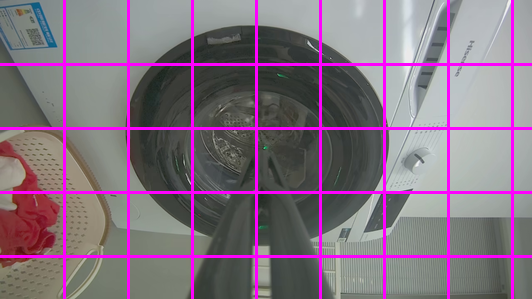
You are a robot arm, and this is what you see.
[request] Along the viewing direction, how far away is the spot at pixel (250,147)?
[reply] 19.0 inches
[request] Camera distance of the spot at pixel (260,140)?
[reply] 18.3 inches
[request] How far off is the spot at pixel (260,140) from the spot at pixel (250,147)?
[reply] 1.4 inches
